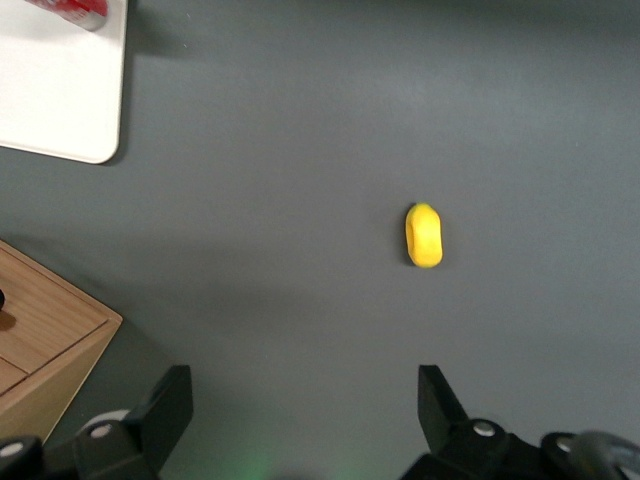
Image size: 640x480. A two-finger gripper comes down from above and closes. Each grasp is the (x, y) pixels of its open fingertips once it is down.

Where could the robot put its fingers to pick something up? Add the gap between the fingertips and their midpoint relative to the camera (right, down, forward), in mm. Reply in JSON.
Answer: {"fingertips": [[398, 235], [443, 232]], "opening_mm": 60, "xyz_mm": [128, -9, 513]}

